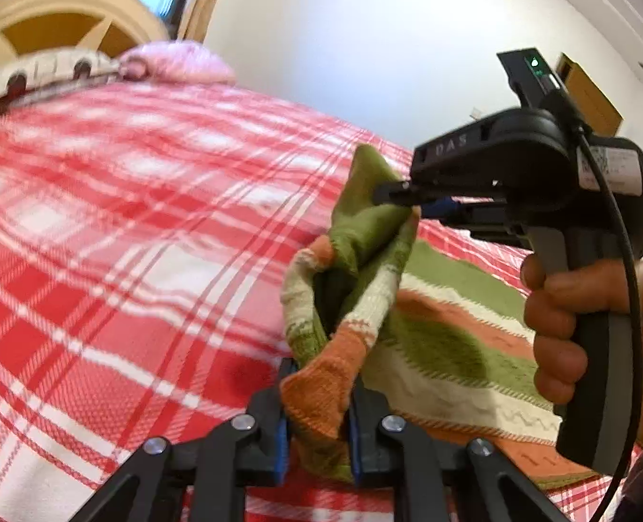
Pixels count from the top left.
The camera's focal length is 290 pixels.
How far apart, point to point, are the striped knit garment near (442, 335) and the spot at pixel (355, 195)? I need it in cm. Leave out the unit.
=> 12.8
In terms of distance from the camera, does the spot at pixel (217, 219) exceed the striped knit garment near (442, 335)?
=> Yep.
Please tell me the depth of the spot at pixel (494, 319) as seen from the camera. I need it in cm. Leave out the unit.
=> 26.4
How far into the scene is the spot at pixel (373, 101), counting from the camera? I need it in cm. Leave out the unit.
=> 190.9
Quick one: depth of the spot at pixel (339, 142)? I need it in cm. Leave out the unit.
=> 75.5
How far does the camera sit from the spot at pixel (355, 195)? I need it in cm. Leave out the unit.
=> 21.6
